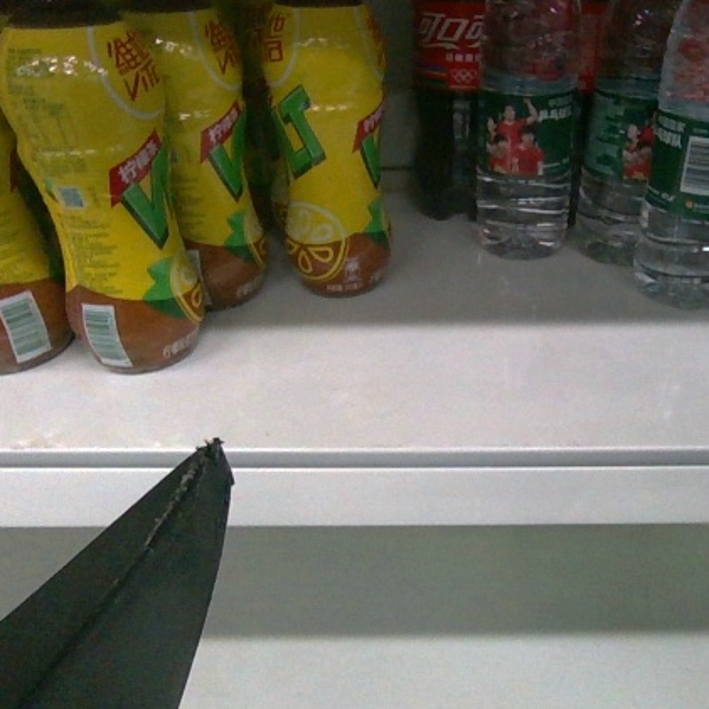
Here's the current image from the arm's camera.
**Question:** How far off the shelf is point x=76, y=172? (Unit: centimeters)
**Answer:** 11.5 cm

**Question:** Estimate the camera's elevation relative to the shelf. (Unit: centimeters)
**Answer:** 21.3 cm

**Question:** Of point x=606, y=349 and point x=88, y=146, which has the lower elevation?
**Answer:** Point x=606, y=349

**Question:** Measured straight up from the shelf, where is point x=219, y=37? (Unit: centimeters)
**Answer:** 15.7 cm

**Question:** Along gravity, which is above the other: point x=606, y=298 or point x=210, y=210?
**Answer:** Point x=210, y=210

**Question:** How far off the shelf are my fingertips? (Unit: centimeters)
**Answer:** 14.1 cm

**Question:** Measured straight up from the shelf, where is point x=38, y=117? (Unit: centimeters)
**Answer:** 13.9 cm

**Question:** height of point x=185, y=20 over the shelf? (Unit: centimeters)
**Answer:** 16.7 cm

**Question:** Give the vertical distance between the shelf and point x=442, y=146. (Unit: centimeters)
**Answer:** 6.0 cm

